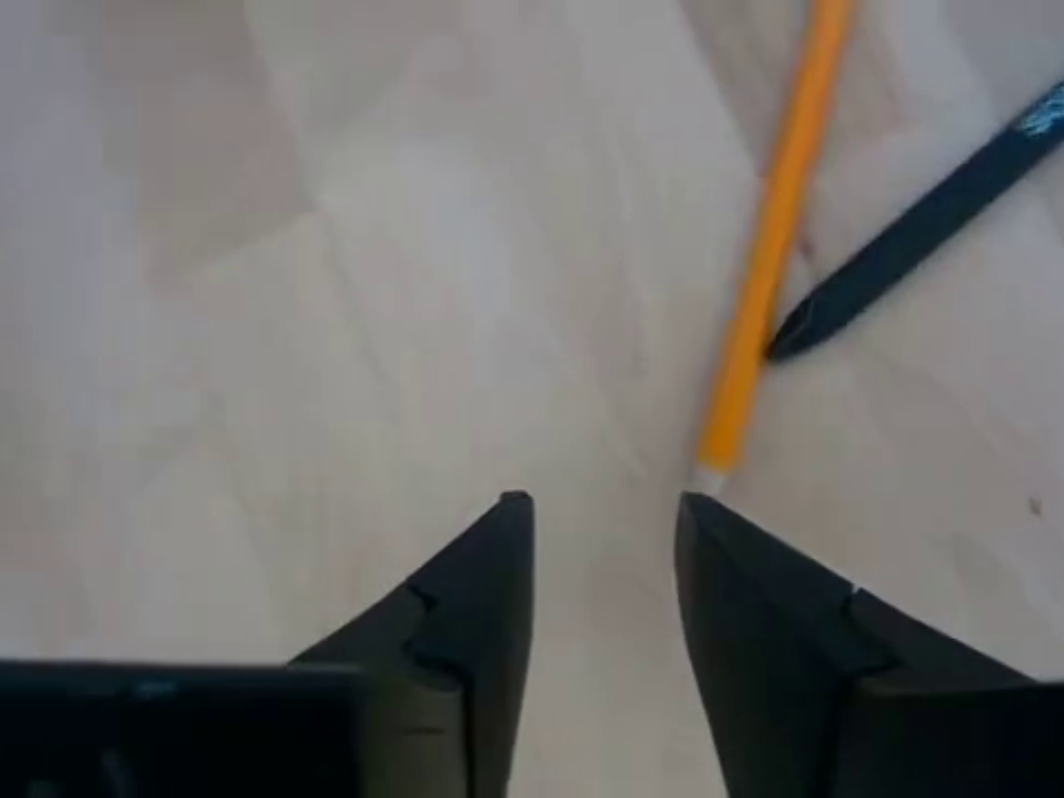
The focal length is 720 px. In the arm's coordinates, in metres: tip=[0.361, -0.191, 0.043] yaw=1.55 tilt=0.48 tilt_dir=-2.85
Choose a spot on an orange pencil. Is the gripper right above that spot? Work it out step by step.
Orange pencil: pixel (805, 120)
Where the gripper would land: (617, 515)
Error right in the image ≈ 0.041 m
Error up in the image ≈ 0.085 m
Image right, in the arm's axes = (cos(yaw), sin(yaw)) = (cos(1.55), sin(1.55)) = (0.021, 1.000)
Image up, in the arm's axes = (-sin(yaw), cos(yaw)) = (-1.000, 0.021)
Move = error right * image right + error up * image up = 0.041 * (0.021, 1.000) + 0.085 * (-1.000, 0.021) = (-0.084, 0.043) m
New position = tip + move = (0.361, -0.191) + (-0.084, 0.043) = (0.277, -0.148) m
Length of the move = sqrt((-0.084)^2 + 0.043^2) = 0.094 m
Lined up (within 0.02 m)? 0.094 >= 0.02, so no
